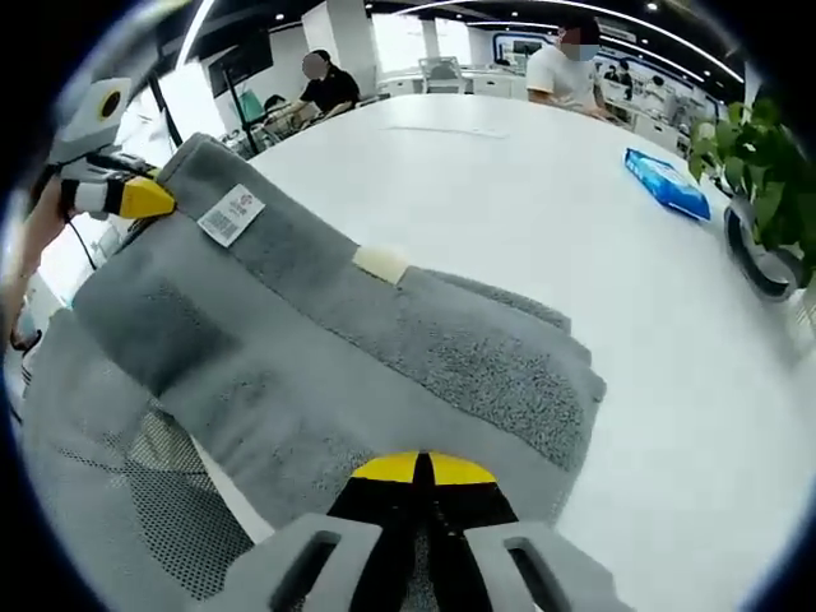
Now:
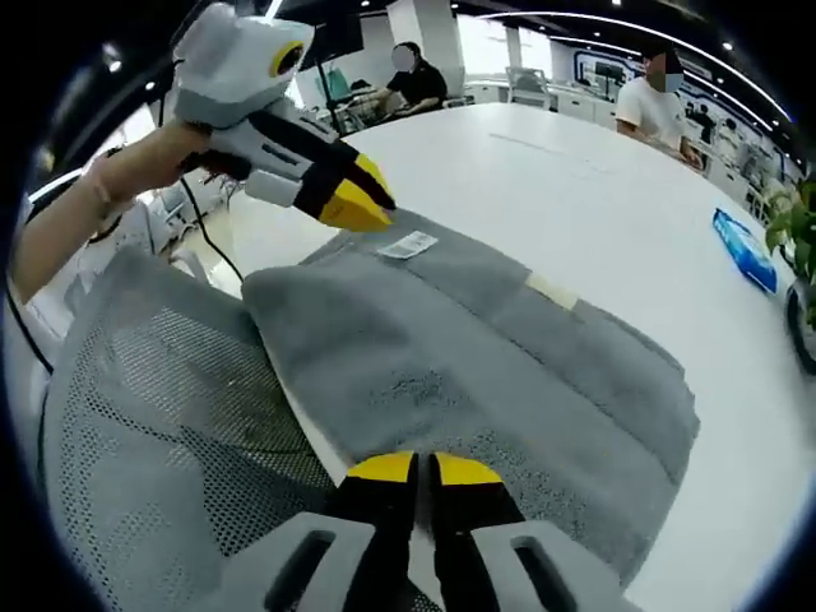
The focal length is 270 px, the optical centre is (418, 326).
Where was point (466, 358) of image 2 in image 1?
[284, 353]
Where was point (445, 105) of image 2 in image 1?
[357, 106]
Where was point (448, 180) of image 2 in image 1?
[320, 182]
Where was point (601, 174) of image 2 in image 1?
[488, 140]
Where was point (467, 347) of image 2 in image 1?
[286, 342]
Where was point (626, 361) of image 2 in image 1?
[469, 325]
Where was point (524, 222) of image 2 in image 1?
[380, 205]
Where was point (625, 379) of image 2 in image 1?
[466, 347]
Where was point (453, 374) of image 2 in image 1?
[272, 370]
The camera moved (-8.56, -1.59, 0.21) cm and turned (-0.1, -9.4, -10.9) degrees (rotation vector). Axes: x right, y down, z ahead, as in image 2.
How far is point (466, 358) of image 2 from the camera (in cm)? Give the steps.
Match in image 1: (284, 353)
Lens distortion: too large to triangulate
Estimated depth ≈ 15.7 cm
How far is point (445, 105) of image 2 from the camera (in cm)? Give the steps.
Match in image 1: (357, 106)
Lens distortion: too large to triangulate
Estimated depth ≈ 153.7 cm
